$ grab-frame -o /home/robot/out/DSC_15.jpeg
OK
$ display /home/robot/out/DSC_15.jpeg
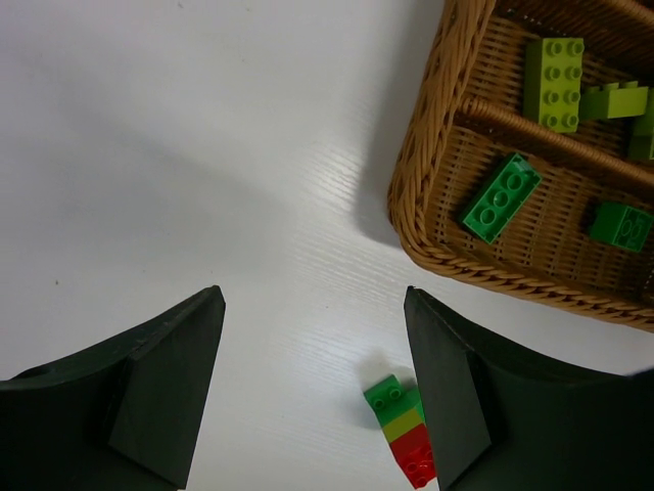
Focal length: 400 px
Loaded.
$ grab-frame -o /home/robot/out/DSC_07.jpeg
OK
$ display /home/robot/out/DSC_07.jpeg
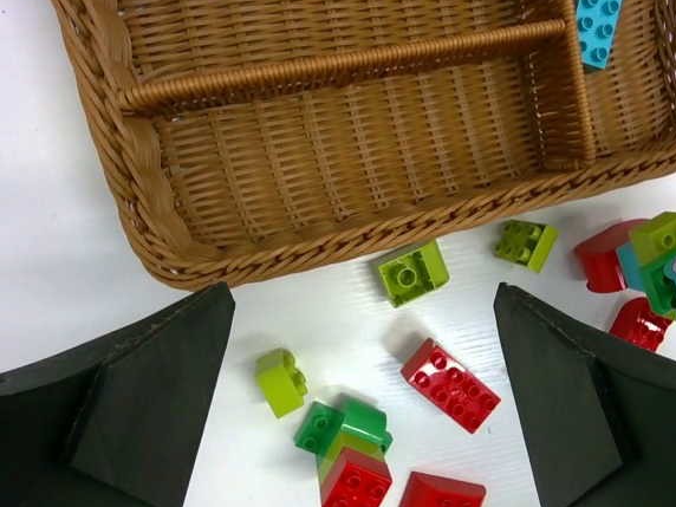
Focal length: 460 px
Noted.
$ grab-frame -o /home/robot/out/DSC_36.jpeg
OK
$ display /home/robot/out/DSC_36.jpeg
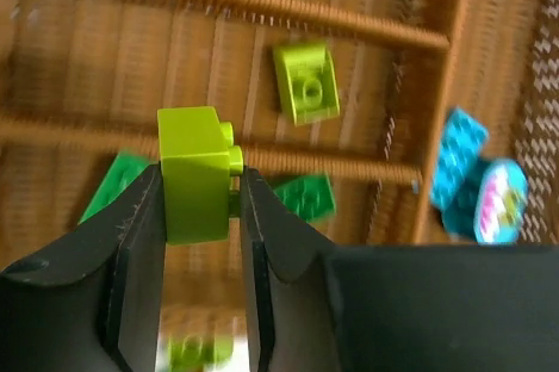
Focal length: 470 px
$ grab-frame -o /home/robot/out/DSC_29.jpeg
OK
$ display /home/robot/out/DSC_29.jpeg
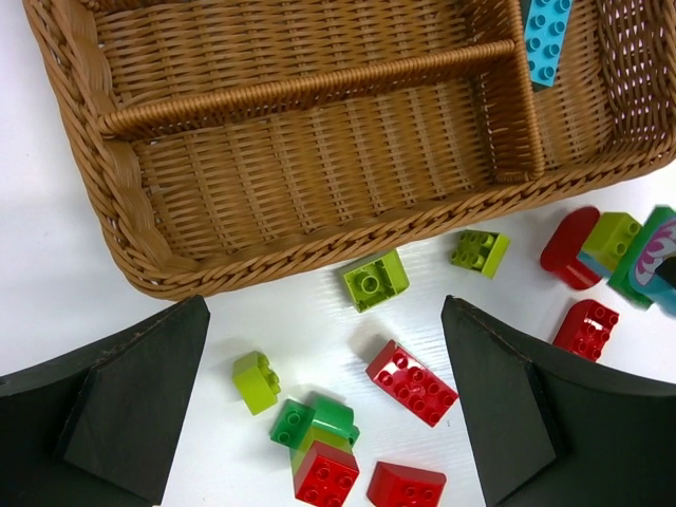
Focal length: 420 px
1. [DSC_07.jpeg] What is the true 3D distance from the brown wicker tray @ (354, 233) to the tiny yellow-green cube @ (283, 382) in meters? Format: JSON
{"value_m": 0.109}
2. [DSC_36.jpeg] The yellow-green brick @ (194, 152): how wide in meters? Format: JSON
{"value_m": 0.020}
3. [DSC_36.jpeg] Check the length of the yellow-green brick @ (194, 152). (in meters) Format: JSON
{"value_m": 0.044}
